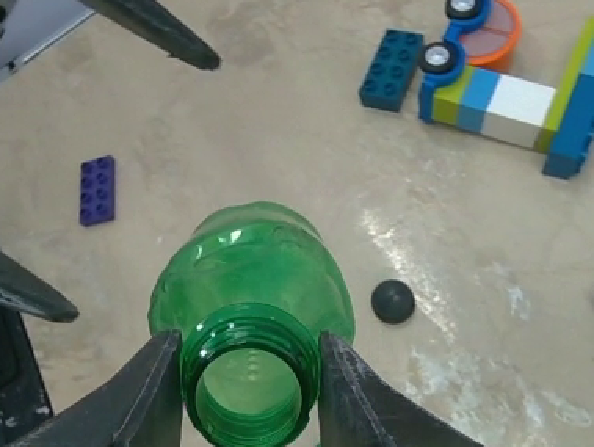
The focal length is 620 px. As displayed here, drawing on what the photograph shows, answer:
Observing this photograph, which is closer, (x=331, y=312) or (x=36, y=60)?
(x=331, y=312)

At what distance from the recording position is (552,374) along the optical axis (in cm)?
39.5

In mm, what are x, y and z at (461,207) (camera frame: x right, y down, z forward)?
(119, -11, 458)

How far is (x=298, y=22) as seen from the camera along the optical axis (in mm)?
575

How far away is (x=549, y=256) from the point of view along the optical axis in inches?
16.81

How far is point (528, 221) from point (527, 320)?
0.071 m

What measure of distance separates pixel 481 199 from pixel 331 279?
0.314m

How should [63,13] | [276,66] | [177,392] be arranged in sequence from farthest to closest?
[63,13]
[276,66]
[177,392]

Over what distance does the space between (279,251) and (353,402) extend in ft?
0.246

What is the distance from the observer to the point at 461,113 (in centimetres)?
45.7

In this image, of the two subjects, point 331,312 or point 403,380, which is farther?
point 403,380

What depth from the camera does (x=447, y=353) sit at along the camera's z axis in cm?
41.7

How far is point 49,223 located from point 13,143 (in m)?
0.116

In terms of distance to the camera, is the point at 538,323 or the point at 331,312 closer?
the point at 331,312

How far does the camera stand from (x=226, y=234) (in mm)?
173

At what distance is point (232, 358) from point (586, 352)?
331 mm

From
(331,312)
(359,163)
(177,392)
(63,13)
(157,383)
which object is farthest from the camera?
(63,13)

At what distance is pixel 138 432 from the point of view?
0.292ft

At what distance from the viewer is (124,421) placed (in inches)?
3.45

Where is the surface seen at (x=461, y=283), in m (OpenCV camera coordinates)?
(0.114, 0.042, 0.435)

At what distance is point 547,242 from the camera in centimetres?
43.1

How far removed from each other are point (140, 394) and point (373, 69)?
0.440 metres

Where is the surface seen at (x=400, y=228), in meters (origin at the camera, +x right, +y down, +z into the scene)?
(0.076, 0.004, 0.464)
